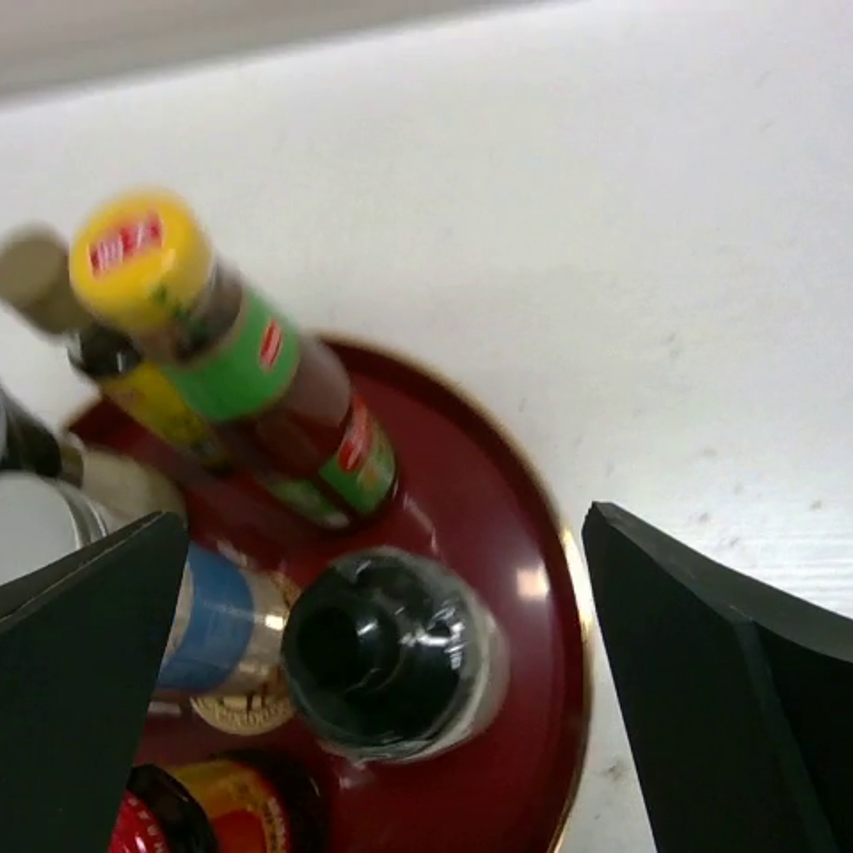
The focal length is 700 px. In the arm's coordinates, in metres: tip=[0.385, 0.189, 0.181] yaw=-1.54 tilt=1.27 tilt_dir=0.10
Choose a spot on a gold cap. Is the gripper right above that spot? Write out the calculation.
Gold cap: at (25, 271)
Where the gripper would land: (475, 622)
Gap right in the picture ≈ -0.115 m
Gap up in the picture ≈ 0.090 m
Picture right, in the arm's axes = (cos(yaw), sin(yaw)) = (cos(-1.54), sin(-1.54)) = (0.031, -1.000)
Picture up, in the arm's axes = (-sin(yaw), cos(yaw)) = (1.000, 0.031)
Move = gap right * picture right + gap up * picture up = -0.115 * (0.031, -1.000) + 0.090 * (1.000, 0.031) = (0.086, 0.118) m
Target = tip + move = (0.385, 0.189) + (0.086, 0.118) = (0.471, 0.307) m
Distance to move = sqrt(0.086^2 + 0.118^2) = 0.146 m
Lined up (within 0.02 m)? 0.146 >= 0.02, so no
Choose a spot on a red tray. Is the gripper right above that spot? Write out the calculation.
Red tray: at (471, 507)
Where the gripper would land: (475, 622)
Gap right in the picture ≈ 0.002 m
Gap up in the picture ≈ 0.050 m
Picture right, in the arm's axes = (cos(yaw), sin(yaw)) = (cos(-1.54), sin(-1.54)) = (0.031, -1.000)
Picture up, in the arm's axes = (-sin(yaw), cos(yaw)) = (1.000, 0.031)
Move = gap right * picture right + gap up * picture up = 0.002 * (0.031, -1.000) + 0.050 * (1.000, 0.031) = (0.050, 0.000) m
Target = tip + move = (0.385, 0.189) + (0.050, 0.000) = (0.435, 0.189) m
Distance to move = sqrt(0.050^2 + 0.000^2) = 0.050 m
Lined up (within 0.02 m)? 0.050 >= 0.02, so no
